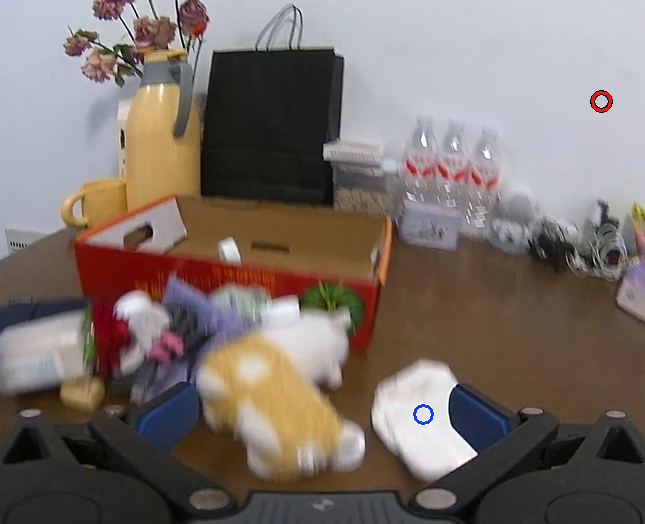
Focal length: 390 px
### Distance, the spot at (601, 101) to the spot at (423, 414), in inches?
Around 29.9 inches.

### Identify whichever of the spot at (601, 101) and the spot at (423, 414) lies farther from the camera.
The spot at (601, 101).

